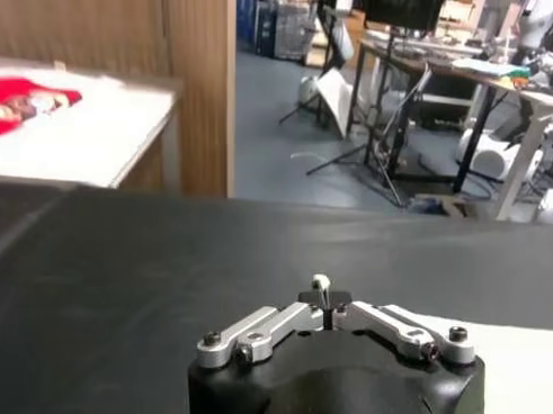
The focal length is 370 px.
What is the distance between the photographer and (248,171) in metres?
2.386

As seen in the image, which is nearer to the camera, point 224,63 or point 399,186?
point 224,63

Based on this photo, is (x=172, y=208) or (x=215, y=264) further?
(x=172, y=208)

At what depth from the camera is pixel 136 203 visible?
0.425 meters

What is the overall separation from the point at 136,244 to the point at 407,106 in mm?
1909

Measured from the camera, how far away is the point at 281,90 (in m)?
4.215

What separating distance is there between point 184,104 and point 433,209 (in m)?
1.553

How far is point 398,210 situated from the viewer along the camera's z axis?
2.090 m

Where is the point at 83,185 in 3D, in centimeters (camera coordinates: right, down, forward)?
(-22.3, -2.6, 45.0)

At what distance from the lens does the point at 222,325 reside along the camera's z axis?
28.9 cm

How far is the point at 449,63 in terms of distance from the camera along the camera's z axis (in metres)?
1.868

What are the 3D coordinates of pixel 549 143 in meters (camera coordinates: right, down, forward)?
(2.176, -0.510, 2.751)

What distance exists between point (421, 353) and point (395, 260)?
23.5 cm

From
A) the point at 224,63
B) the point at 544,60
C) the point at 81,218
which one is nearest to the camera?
the point at 81,218

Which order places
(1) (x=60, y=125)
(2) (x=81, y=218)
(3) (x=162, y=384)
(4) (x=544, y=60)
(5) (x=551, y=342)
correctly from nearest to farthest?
(3) (x=162, y=384), (5) (x=551, y=342), (2) (x=81, y=218), (1) (x=60, y=125), (4) (x=544, y=60)

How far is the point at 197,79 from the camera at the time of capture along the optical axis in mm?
945

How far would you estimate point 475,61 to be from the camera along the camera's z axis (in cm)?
173.1

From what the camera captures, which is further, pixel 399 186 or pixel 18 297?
pixel 399 186

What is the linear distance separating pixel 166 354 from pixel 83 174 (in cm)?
31.7

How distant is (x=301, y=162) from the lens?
2.570m

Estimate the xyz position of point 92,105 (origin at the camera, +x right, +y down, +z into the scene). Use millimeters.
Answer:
(-334, -186, 706)

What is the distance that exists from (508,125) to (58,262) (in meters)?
2.941

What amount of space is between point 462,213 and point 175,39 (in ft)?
5.642
